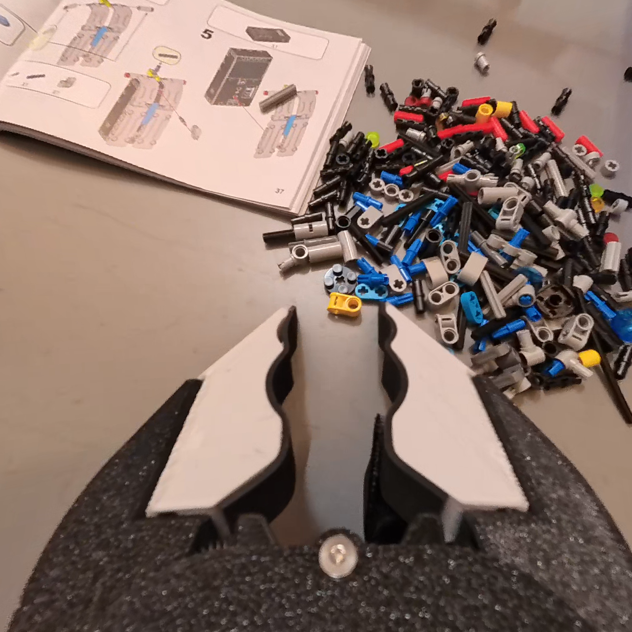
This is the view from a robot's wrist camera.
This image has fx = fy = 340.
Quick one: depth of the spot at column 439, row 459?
6.6 cm.

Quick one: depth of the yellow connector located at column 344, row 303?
15.2 cm.

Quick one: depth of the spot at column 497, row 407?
7.8 cm.

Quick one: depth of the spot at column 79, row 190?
19.1 cm.

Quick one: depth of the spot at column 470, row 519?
5.6 cm.

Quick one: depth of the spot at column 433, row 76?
20.6 cm.

